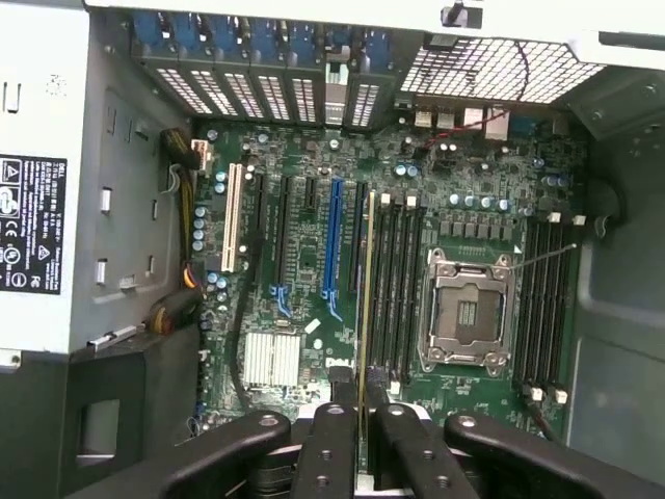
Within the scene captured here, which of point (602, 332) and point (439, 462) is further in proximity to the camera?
point (602, 332)

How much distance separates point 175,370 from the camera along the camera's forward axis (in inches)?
10.68

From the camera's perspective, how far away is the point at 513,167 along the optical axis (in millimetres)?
339

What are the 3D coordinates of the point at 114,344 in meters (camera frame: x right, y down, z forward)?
(-0.123, 0.051, 0.230)

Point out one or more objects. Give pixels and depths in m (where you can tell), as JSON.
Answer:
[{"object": "ram", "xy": [366, 301]}, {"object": "empty CPU socket", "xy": [467, 313], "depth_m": 0.339}]

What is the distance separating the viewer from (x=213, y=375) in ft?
1.119

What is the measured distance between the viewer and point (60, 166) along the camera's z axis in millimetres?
192

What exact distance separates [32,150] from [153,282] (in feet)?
0.392

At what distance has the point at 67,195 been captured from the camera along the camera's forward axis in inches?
7.57

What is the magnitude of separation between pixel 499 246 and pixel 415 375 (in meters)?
0.128

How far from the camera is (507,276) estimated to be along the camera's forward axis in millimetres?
338

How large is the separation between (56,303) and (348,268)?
0.676 feet

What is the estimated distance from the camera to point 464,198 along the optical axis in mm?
332

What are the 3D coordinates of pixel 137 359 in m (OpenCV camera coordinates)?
(-0.106, 0.057, 0.222)

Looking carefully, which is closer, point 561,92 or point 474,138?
point 561,92

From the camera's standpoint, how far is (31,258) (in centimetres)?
19.2

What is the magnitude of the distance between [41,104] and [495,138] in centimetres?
28.7

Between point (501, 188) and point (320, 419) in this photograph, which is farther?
point (501, 188)
